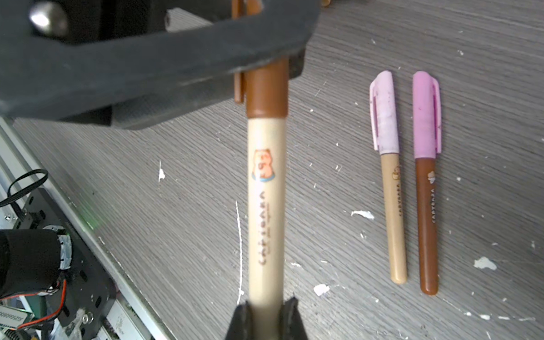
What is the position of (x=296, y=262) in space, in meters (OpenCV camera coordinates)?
(0.018, 0.066, 0.245)

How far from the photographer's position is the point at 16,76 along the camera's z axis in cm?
6.2

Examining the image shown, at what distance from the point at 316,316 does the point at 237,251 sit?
0.08 meters

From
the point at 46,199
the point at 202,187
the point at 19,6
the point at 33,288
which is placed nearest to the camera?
the point at 19,6

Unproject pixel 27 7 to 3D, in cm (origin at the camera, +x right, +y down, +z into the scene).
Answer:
(-5.3, -3.3, 6.3)

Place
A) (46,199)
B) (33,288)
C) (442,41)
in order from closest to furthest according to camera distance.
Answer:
(442,41) → (33,288) → (46,199)

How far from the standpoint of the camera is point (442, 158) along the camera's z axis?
210 millimetres

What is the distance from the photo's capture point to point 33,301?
34.0cm

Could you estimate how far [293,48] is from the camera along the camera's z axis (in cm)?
8.1

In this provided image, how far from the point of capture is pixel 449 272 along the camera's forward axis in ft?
0.66

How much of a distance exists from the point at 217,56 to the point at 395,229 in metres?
0.18

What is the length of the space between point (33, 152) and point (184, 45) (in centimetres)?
48.4

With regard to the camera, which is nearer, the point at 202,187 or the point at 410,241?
the point at 410,241

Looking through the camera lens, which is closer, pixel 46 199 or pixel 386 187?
pixel 386 187

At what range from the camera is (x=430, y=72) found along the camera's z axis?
220mm

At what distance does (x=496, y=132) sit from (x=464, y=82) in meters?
0.04

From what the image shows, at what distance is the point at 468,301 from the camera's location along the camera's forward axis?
196mm

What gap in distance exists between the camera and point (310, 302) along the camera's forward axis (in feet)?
0.78

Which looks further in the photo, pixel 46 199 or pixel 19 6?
pixel 46 199

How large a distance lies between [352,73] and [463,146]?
0.312 ft

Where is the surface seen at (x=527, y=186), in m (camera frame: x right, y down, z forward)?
(0.155, 0.008, 0.189)

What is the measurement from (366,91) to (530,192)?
11.9 cm

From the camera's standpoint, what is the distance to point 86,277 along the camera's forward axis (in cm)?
33.3
